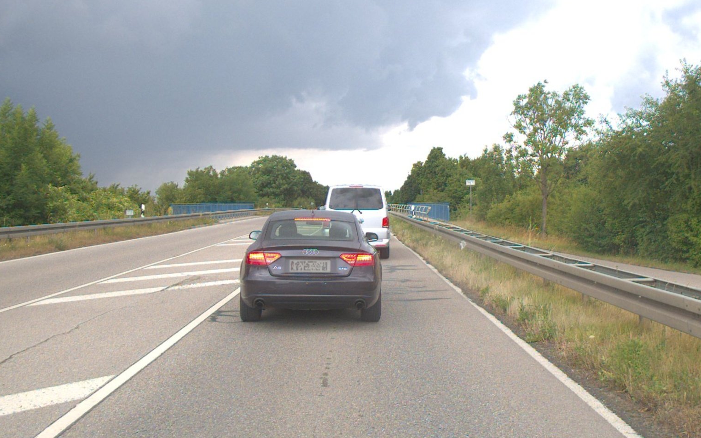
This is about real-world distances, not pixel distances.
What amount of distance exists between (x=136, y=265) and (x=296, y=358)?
1161cm

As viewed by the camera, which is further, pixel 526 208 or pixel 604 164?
pixel 526 208

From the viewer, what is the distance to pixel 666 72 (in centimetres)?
1826

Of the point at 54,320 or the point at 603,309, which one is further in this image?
the point at 54,320

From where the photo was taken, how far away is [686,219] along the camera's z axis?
745 inches

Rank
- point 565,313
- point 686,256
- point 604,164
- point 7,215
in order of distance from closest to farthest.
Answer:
point 565,313 → point 686,256 → point 604,164 → point 7,215

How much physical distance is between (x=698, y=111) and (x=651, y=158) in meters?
1.94

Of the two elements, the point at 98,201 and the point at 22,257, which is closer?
the point at 22,257

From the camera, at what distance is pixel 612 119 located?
20.3 m

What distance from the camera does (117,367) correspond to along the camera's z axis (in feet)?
22.9

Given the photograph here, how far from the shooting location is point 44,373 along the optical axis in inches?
264

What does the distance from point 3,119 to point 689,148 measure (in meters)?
25.3

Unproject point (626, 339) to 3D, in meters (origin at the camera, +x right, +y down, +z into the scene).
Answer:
(2.70, 1.12, 7.23)

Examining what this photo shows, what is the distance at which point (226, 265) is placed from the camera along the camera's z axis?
60.6 ft

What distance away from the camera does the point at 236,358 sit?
742 centimetres

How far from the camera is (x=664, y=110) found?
19225 millimetres

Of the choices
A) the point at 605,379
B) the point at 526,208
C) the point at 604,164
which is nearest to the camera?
the point at 605,379

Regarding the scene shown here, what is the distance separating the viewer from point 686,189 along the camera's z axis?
1910 cm

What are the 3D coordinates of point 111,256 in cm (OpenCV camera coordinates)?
(-684, 101, 2151)

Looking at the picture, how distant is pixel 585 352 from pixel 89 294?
8572 millimetres

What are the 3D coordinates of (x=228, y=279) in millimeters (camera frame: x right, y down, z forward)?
(-2433, 1155, 14890)

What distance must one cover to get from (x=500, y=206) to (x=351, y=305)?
32.2 meters

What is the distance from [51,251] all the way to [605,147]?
16.1 meters
